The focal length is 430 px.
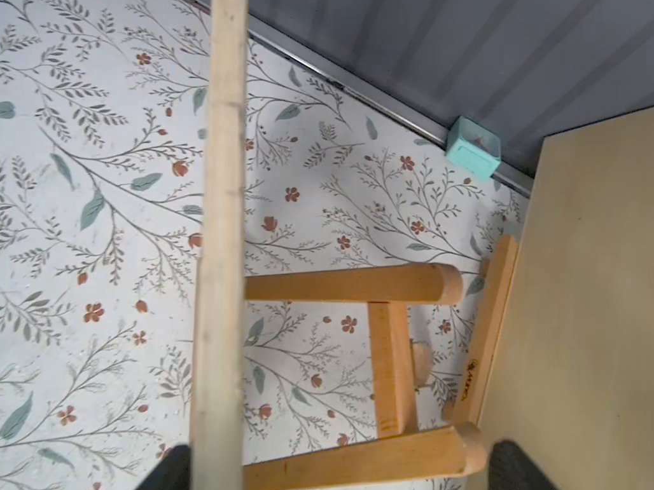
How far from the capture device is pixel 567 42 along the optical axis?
0.391 m

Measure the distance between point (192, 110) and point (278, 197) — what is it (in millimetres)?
129

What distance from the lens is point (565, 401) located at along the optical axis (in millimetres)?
341

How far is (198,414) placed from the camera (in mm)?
75

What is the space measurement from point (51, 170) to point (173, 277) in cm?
15.1

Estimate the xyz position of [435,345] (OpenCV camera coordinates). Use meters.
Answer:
(0.115, 0.098, 0.454)

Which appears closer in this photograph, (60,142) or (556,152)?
(60,142)

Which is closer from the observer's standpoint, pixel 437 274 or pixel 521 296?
pixel 437 274

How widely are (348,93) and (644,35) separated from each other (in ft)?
0.968

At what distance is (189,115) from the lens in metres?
0.457

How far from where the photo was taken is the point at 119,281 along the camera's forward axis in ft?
1.317

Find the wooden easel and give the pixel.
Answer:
(392, 361)

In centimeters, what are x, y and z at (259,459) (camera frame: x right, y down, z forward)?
(-5.9, 17.6, 39.0)

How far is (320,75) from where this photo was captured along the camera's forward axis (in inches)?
20.18

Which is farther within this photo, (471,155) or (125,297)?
(471,155)

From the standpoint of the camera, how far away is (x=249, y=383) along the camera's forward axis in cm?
40.3

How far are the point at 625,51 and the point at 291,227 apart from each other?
13.89 inches

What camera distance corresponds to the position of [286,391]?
0.408 metres
